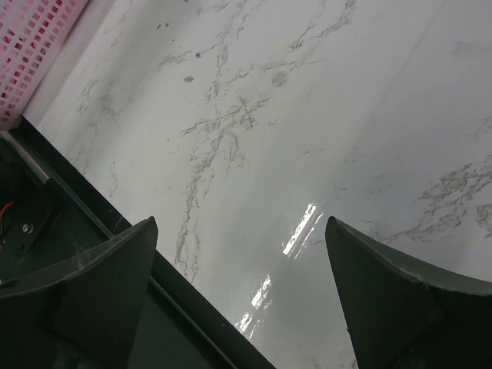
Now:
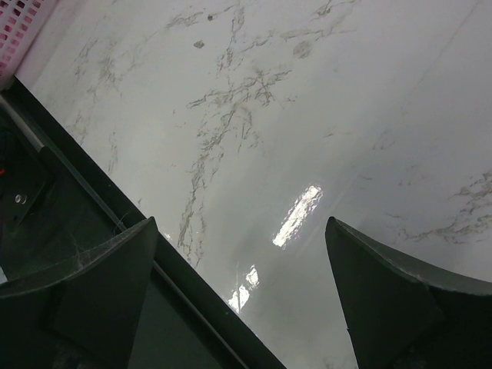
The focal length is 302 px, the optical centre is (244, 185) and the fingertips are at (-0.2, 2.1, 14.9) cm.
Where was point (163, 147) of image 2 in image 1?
[159, 172]
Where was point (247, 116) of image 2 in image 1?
[233, 140]
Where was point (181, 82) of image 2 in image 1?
[174, 113]
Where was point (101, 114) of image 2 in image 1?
[101, 145]
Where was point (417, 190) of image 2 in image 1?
[386, 196]
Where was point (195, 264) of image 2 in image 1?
[191, 278]
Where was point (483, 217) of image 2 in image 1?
[443, 216]
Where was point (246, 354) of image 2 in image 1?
[243, 363]
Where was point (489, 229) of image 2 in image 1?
[449, 227]
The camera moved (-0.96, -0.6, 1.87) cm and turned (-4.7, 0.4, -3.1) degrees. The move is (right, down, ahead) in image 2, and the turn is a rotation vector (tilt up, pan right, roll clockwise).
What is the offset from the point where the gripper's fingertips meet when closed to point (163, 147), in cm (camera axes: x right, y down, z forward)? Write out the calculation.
In image 1: (159, 172)
Lens distortion: small
Without the rotation = (159, 172) rotated by (4.7, -0.4, 3.1) degrees = (158, 142)
Parallax in x = 158 - 163 = -5 px, too small to triangulate
Estimated depth ≈ 24.5 cm
Right of the camera = (x - centre x) · depth / focal length = (163 - 244) · 24.5 / 302 = -6.6 cm
Down from the camera = (y - centre y) · depth / focal length = (147 - 185) · 24.5 / 302 = -3.1 cm
From the fingertips = (right, down, depth) - fingertips = (-6.6, -3.1, 24.5) - (-0.2, 2.1, 14.9) = (-6.4, -5.2, 9.6) cm
Between the fingers? no
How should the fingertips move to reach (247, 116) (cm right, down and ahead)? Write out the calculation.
In image 1: (233, 140)
Lens distortion: small
Without the rotation = (233, 140) rotated by (4.7, -0.4, 3.1) degrees = (234, 114)
Parallax in x = 234 - 247 = -13 px
Pixels from centre = 234 - 244 = -10 px
Depth = (focal length · move right - pixels from centre · move ahead) / parallax = (302 · (-0.96) - (-10) · 1.87) / (-13) = (-289.92 - (-18.7)) / (-13) = -271.22 / (-13) = 20.9 cm
Right of the camera = (x - centre x) · depth / focal length = (247 - 244) · 20.9 / 302 = 0.2 cm
Down from the camera = (y - centre y) · depth / focal length = (116 - 185) · 20.9 / 302 = -4.8 cm
From the fingertips = (right, down, depth) - fingertips = (0.2, -4.8, 20.9) - (-0.2, 2.1, 14.9) = (0.4, -6.9, 6.0) cm
Between the fingers? no
